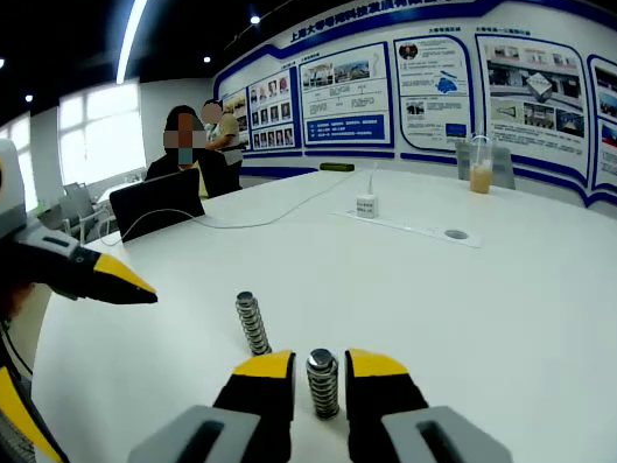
Operator: Work out how much farther point (402, 55) lies from the camera than the flanked spring located at (320, 383) does. (Unit: feet) Answer in a sentence.
Robot: How much farther point (402, 55) is than the flanked spring located at (320, 383) from the camera: 5.1 feet.
Operator: Say the depth of the rounded pin cap located at (320, 358). (Unit: feet) Answer in a sentence.
Robot: The estimated depth of the rounded pin cap located at (320, 358) from the camera is 0.3 feet.
Operator: Which is further into the scene, point (476, 374) or point (323, 138)? Answer in a sentence.
Robot: Of point (476, 374) and point (323, 138), the one with the larger depth is point (323, 138).
Operator: As seen in the photo, which lies farther from the camera: point (486, 92) or point (405, 141)? Answer in a sentence.
Robot: Of the two, point (486, 92) and point (405, 141), the farther is point (405, 141).
Operator: Point (116, 273) and point (301, 144): which of them is farther from the lens? Answer in a sentence.
Robot: Ranking point (116, 273) and point (301, 144) by depth, the farther comes out as point (301, 144).
